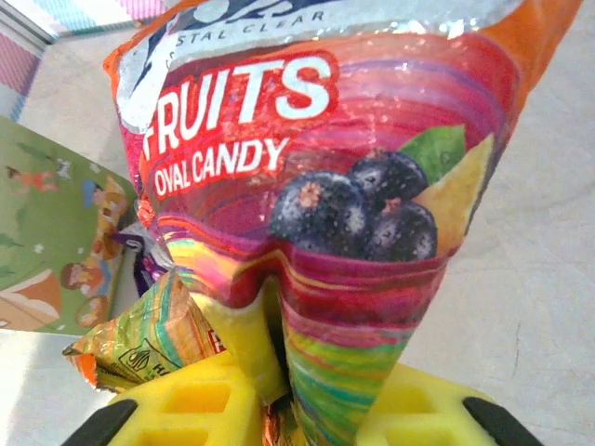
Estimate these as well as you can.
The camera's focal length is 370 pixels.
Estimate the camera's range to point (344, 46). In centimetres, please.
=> 5.2 centimetres
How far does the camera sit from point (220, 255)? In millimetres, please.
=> 54 millimetres
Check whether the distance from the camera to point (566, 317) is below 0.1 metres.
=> no
